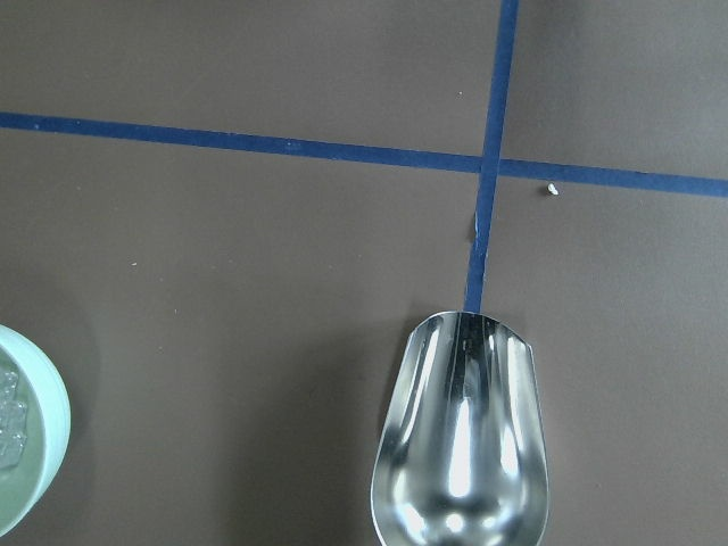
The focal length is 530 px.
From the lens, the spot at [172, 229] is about 33 centimeters away.
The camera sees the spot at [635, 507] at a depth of 32 centimeters.
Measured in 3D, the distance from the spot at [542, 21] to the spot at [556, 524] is 31 centimeters.
